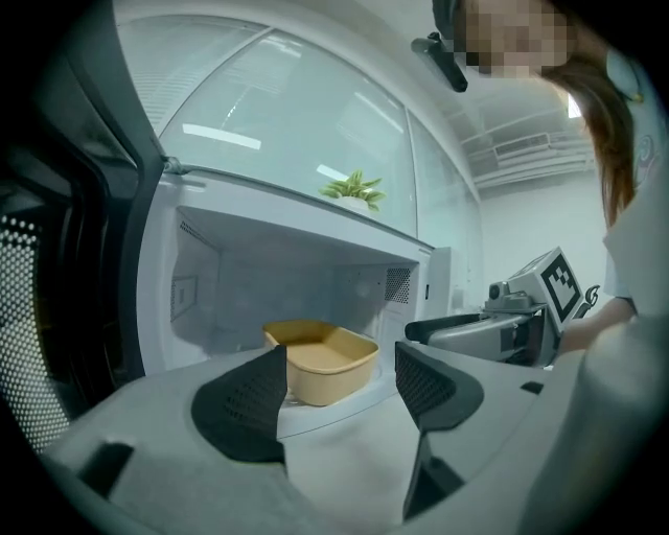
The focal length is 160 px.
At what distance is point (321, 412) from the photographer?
0.133 meters

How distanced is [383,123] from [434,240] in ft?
2.459

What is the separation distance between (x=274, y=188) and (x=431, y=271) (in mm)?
245

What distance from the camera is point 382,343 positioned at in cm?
25.9

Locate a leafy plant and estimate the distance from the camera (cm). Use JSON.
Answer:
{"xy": [353, 190], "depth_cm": 20.8}

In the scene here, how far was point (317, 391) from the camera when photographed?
12.5 cm

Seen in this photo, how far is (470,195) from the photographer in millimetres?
1707

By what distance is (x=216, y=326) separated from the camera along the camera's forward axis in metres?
0.281

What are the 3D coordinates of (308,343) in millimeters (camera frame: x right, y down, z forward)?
(-52, 131, 257)

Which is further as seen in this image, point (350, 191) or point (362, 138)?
point (362, 138)

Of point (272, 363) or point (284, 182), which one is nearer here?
point (272, 363)

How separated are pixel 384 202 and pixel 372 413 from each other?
2.264 feet

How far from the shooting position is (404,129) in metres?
0.803

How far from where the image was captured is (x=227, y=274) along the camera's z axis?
303 millimetres

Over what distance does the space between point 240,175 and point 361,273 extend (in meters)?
0.277

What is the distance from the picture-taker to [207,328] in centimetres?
24.2

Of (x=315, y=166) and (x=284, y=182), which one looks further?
(x=315, y=166)

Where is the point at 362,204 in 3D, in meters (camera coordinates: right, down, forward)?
(0.032, -0.087, 0.204)
